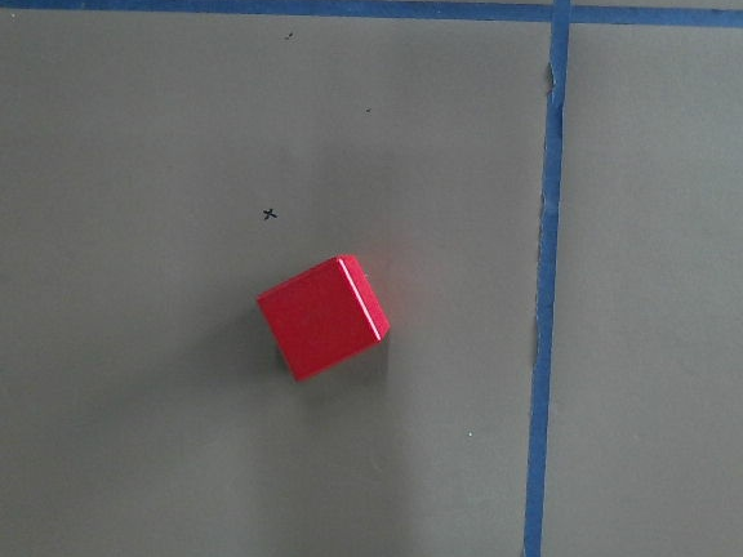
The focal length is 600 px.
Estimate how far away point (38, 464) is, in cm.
36.3
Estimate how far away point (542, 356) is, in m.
0.346
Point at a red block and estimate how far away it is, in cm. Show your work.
Pixel: (325, 315)
Endpoints: (303, 274), (345, 358)
Span in pixels = sqrt((345 - 303)^2 + (358 - 274)^2) = 94 px
Actual span ≈ 4.8 cm
Distance = focal length * actual span / span in pixels = 600 * 4.8 / 94 = 30.6 cm
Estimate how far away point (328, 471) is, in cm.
35.4
